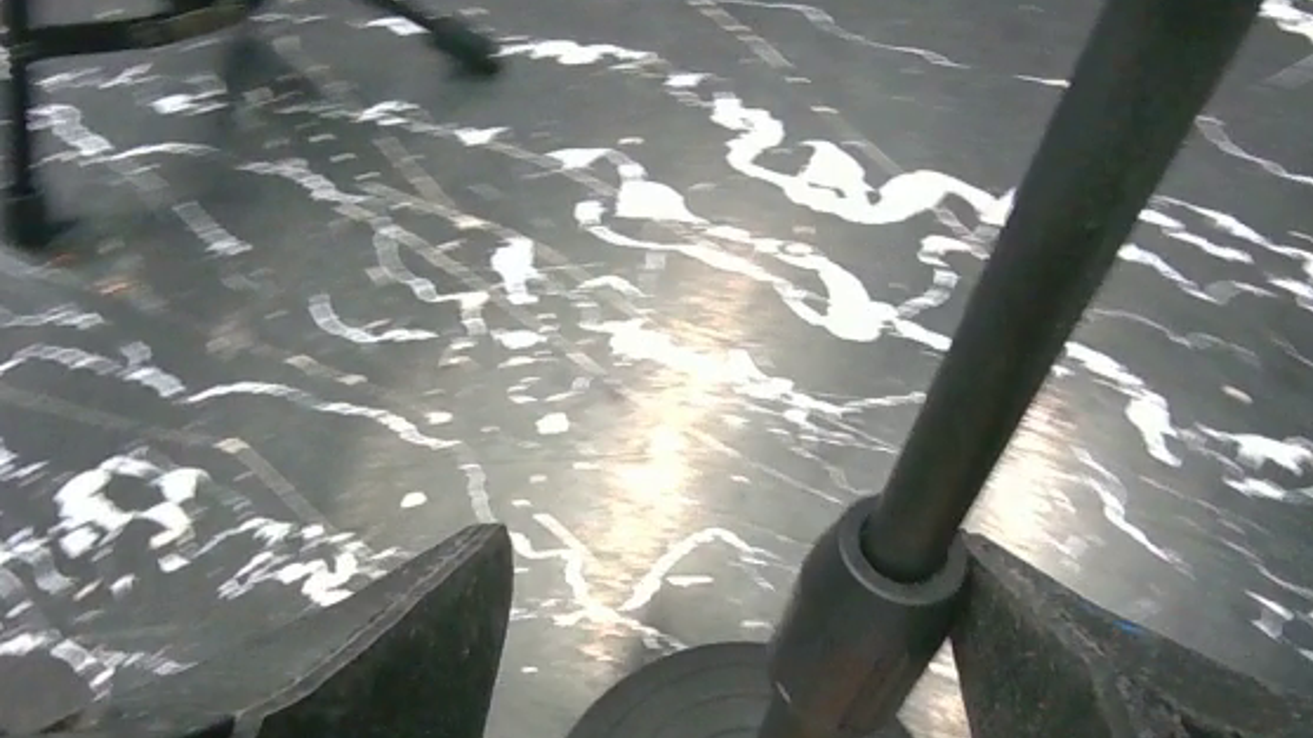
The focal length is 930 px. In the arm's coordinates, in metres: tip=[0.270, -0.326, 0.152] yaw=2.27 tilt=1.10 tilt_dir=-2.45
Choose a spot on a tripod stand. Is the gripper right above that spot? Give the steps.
Tripod stand: at (64, 43)
Going straight down, the gripper lands at: (726, 598)
Offset right in the image ≈ -0.197 m
Offset up in the image ≈ 0.159 m
Image right, in the arm's axes = (cos(yaw), sin(yaw)) = (cos(2.27), sin(2.27)) = (-0.644, 0.765)
Image up, in the arm's axes = (-sin(yaw), cos(yaw)) = (-0.765, -0.644)
Move = offset right × image right + offset up × image up = -0.197 × (-0.644, 0.765) + 0.159 × (-0.765, -0.644) = (0.005, -0.253) m
New position = tip + move = (0.270, -0.326) + (0.005, -0.253) = (0.275, -0.579) m
Distance to move = √(0.005² + (-0.253)²) = 0.253 m
Lined up (within 0.02 m)? 0.253 ≥ 0.02, so no
